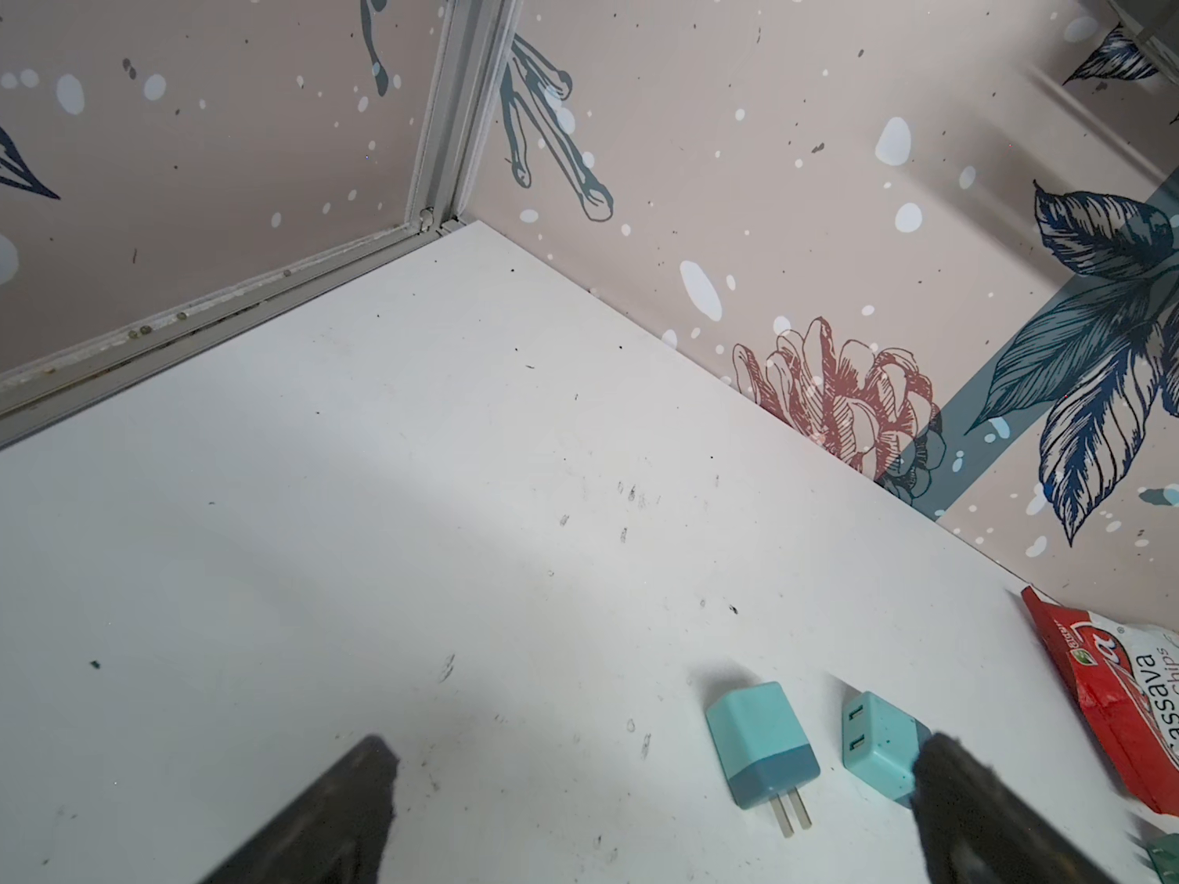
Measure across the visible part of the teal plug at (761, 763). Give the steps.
Physical size ~ 4.4 cm
Edges: (726, 778), (809, 743)
Size in the image = sqrt((809 - 726)**2 + (778 - 743)**2) = 90 px
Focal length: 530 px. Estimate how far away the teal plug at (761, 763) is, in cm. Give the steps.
Depth = focal length * physical size / size in the image = 530 * 4.4 / 90 = 25.9 cm
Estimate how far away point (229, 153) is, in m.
0.319
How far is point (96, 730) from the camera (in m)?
0.167
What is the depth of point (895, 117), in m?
0.444
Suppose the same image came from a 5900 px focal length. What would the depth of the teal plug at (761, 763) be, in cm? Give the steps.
Depth = focal length * physical size / size in the image = 5900 * 4.4 / 90 = 288.4 cm
